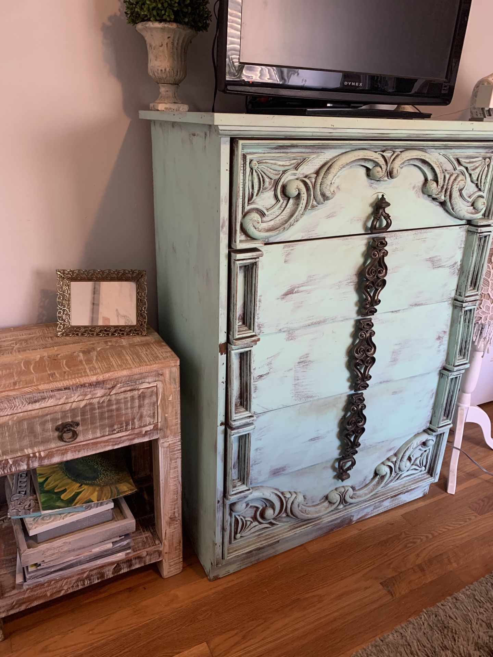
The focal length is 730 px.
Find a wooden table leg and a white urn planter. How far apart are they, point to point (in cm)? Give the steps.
Wooden table leg: at (168, 477), depth ≈ 187.5 cm
White urn planter: at (167, 60), depth ≈ 178.2 cm
Offset across the image ≈ 103.4 cm
Depth offset = 187.5 − 178.2 = 9.3 cm
Distance = √(offset across the image² + depth offset²) = √(103.4² + 9.3²) = 103.8 cm
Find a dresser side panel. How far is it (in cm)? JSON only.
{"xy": [194, 308], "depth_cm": 181.8}
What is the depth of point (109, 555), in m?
1.893
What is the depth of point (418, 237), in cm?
189.4
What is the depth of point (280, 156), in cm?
162.5
